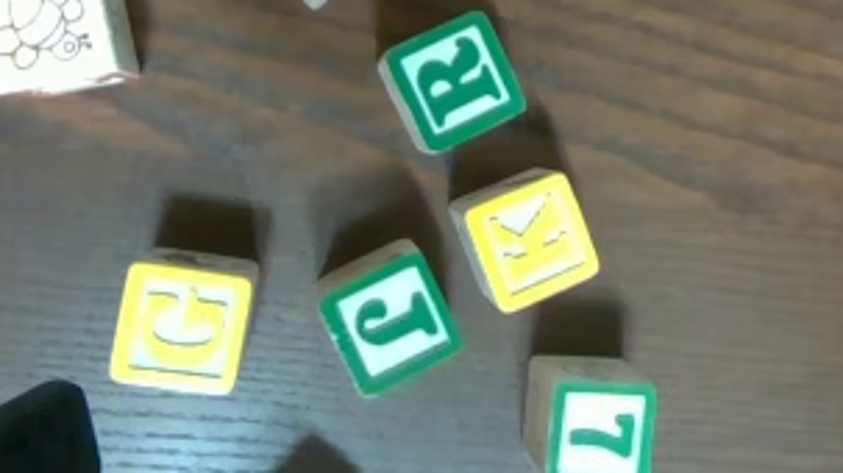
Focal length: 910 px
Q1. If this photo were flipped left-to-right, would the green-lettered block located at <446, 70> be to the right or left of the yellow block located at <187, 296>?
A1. Left.

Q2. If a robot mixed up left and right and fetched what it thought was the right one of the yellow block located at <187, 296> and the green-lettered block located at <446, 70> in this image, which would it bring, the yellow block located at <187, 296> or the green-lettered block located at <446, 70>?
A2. The yellow block.

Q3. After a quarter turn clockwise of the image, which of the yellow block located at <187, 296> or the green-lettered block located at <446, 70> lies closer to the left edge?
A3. The yellow block.

